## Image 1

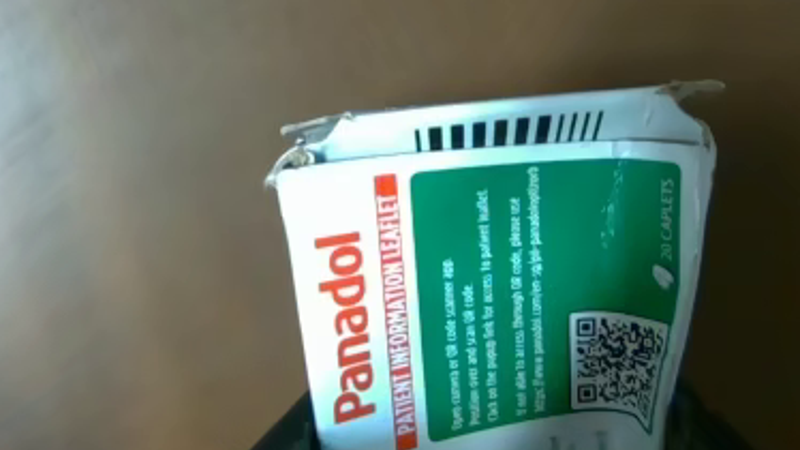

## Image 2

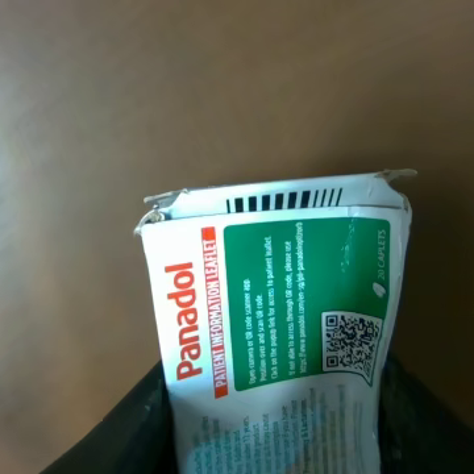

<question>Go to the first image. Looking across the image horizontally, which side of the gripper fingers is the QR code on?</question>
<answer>right</answer>
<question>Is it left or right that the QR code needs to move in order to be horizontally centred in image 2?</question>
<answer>left</answer>
